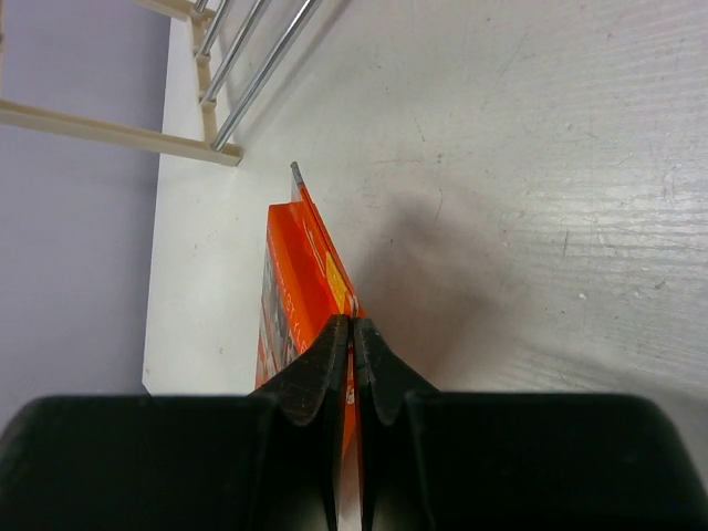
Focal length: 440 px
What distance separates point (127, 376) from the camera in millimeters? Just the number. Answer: 686
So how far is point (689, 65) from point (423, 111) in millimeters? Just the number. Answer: 118
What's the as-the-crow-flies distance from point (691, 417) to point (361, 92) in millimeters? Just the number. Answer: 233
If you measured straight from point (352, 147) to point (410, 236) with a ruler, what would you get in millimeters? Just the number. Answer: 80
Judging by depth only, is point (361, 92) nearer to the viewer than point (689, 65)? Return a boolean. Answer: false
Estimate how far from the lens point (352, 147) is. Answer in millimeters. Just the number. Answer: 280
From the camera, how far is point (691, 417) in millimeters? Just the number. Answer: 137
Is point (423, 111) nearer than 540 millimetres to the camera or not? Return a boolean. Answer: true
